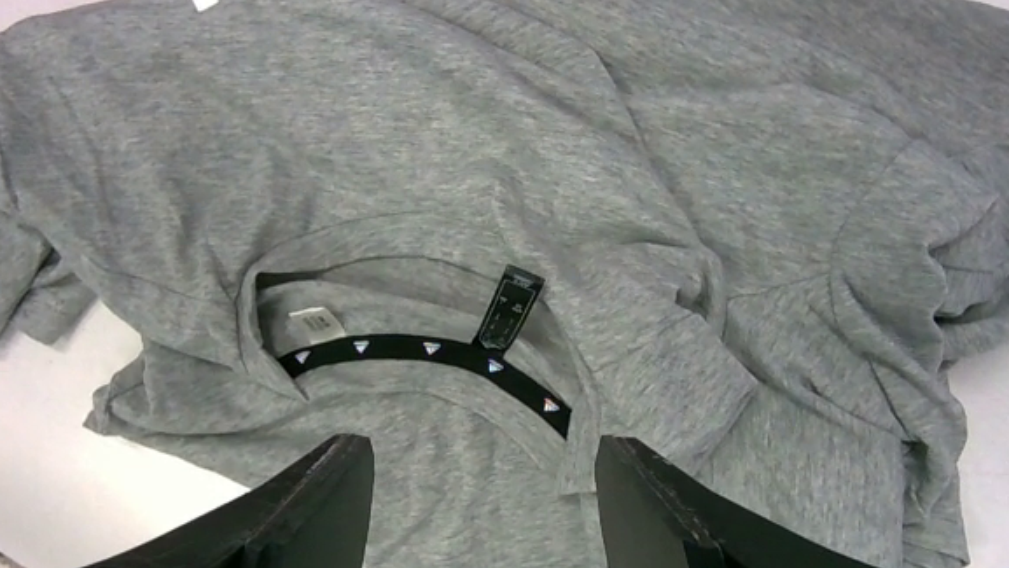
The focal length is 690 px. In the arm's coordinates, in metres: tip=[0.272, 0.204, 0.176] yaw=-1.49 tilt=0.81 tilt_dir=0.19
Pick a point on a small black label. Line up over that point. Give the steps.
Small black label: pixel (520, 287)
Where the gripper would land: (533, 381)
Gap right in the image ≈ -0.002 m
Gap up in the image ≈ 0.041 m
Image right, in the arm's axes = (cos(yaw), sin(yaw)) = (cos(-1.49), sin(-1.49)) = (0.081, -0.997)
Image up, in the arm's axes = (-sin(yaw), cos(yaw)) = (0.997, 0.081)
Move = gap right * image right + gap up * image up = -0.002 * (0.081, -0.997) + 0.041 * (0.997, 0.081) = (0.041, 0.005) m
Goal = tip + move = (0.272, 0.204) + (0.041, 0.005) = (0.313, 0.209) m
Length of the move = sqrt(0.041^2 + 0.005^2) = 0.041 m
Lined up already (within 0.02 m)? 0.041 >= 0.02, so no
